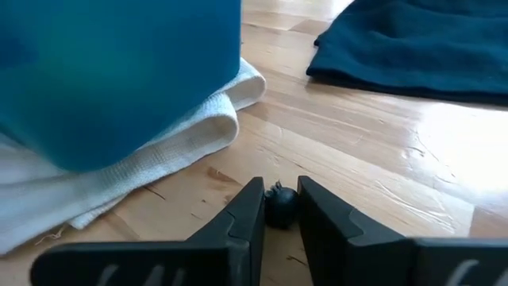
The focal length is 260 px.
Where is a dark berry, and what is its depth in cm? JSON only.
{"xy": [279, 202], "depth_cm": 10.1}
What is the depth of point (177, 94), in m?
0.118
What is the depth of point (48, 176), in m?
0.113
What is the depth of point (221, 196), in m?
0.117
